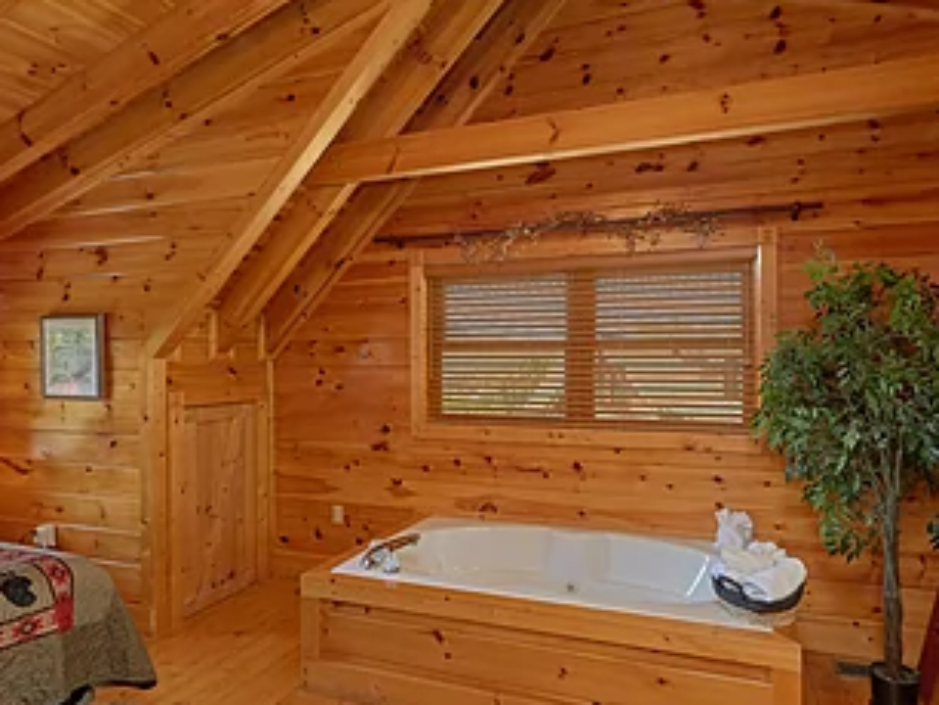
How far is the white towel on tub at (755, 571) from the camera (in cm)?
235.5
